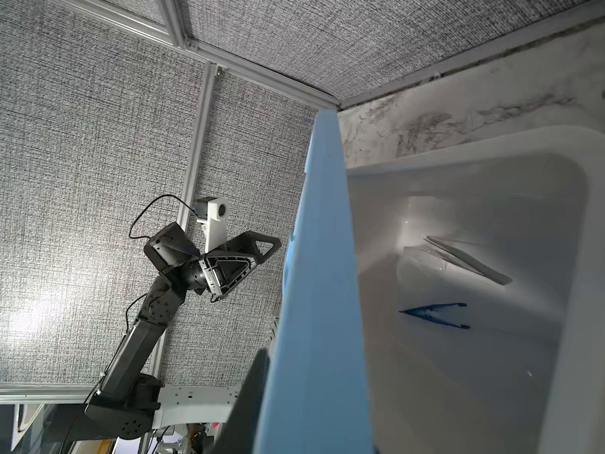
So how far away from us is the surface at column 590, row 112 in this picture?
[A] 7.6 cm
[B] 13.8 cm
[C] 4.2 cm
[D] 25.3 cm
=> D
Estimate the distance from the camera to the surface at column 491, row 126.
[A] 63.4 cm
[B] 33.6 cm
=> B
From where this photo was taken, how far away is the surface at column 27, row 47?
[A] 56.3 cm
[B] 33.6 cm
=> A
